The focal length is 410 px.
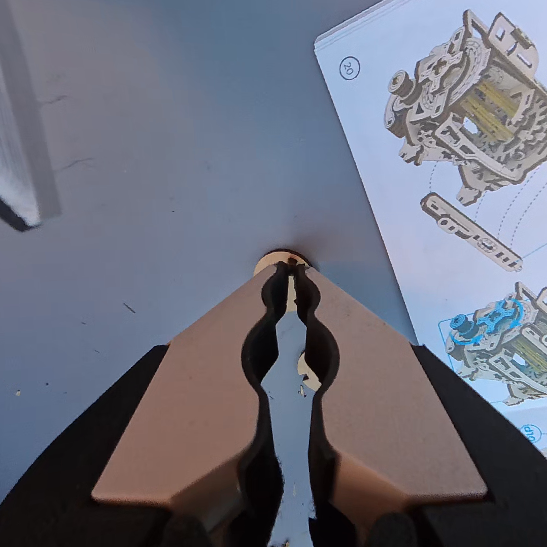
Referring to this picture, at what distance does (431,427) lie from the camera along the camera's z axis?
72 mm

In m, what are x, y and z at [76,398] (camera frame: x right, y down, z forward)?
(-0.108, 0.072, 0.228)

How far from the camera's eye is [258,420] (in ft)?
0.247

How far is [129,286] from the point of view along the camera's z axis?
0.190 meters

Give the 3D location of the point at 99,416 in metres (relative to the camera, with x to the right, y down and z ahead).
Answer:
(-0.033, 0.028, 0.078)

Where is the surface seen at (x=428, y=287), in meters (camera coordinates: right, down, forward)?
(0.058, 0.007, 0.149)

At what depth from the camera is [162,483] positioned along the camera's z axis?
0.212 feet

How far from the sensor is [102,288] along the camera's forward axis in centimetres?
19.4

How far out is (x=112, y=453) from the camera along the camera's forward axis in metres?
0.070

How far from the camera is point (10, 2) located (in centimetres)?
15.7

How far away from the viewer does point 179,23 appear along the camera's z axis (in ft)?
0.472

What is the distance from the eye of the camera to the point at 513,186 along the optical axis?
131mm
